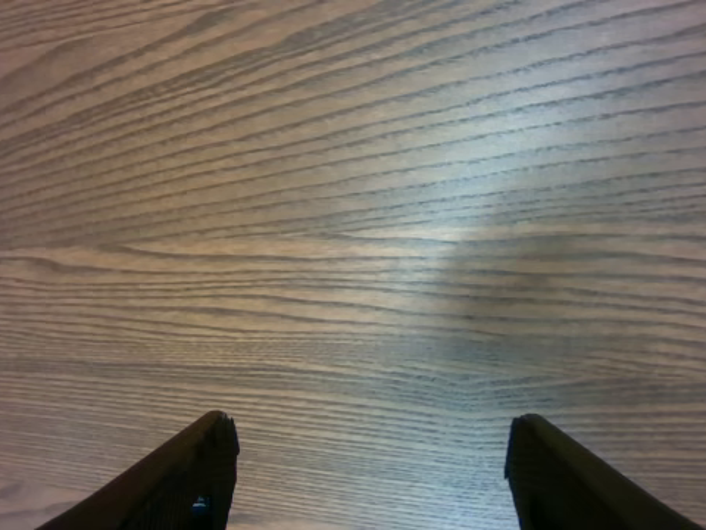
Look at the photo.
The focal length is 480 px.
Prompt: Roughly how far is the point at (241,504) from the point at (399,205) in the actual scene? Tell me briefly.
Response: Approximately 19.9 centimeters.

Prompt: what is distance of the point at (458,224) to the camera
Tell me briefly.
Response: Depth: 22.6 centimeters.

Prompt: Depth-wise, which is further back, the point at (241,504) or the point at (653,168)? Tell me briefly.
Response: I'd go with the point at (241,504).

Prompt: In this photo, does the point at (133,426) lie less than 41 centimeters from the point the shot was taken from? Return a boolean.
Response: True

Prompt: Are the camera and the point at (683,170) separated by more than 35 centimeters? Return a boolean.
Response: False

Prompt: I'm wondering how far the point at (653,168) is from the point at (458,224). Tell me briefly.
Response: 8.6 centimeters or so.

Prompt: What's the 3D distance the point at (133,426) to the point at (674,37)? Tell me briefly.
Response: Just about 35.2 centimeters.

